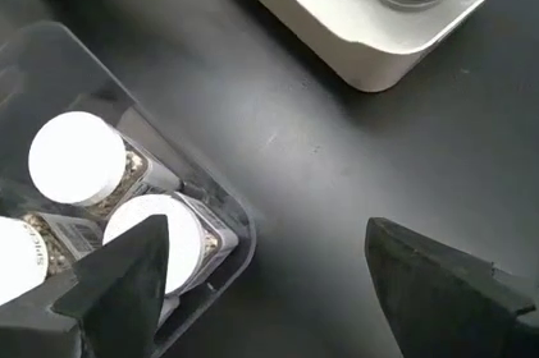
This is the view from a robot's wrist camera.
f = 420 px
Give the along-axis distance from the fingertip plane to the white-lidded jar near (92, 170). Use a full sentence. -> Depth-wise, along the approach, the white-lidded jar near (92, 170) lies in front of the fingers by 82 millimeters.
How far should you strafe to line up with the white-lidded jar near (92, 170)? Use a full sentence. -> To be in line with the white-lidded jar near (92, 170), the fingertips should slide 76 millimeters left.
